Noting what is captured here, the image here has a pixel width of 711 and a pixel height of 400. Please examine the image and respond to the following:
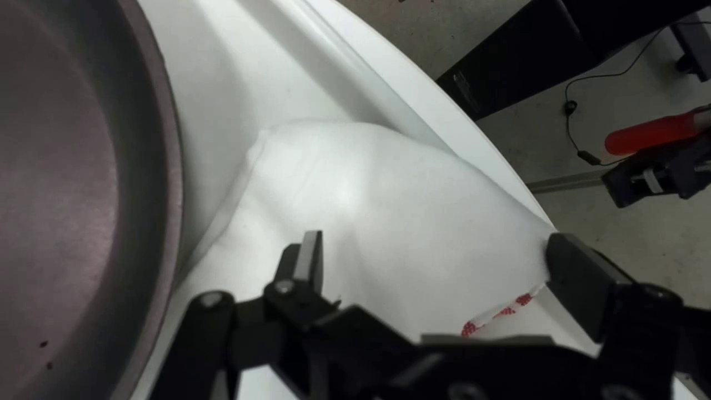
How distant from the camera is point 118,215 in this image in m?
0.199

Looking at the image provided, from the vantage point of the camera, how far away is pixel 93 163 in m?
0.199

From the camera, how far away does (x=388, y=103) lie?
22.4 centimetres

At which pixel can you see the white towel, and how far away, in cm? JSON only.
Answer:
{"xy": [377, 222], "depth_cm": 18.6}

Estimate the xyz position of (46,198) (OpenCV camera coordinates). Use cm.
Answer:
(-14.8, -0.1, 19.5)

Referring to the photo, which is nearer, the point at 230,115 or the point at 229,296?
the point at 229,296

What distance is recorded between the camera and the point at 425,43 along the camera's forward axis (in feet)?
3.741

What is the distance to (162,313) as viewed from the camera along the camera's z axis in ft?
0.537

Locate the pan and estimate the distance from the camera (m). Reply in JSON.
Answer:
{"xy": [73, 200], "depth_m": 0.197}

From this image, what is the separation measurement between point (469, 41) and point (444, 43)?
7.6 centimetres

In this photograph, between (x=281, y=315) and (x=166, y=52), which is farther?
(x=166, y=52)

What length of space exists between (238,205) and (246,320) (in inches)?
4.33

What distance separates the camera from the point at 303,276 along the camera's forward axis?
0.404 ft

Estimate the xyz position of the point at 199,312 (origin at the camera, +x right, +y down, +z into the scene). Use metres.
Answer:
(-0.040, 0.029, 0.104)

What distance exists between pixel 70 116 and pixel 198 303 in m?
0.150

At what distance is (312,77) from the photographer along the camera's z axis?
23.7 centimetres

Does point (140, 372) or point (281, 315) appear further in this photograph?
point (140, 372)

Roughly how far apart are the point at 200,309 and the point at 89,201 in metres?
0.132

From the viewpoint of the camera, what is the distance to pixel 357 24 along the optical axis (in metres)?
0.235
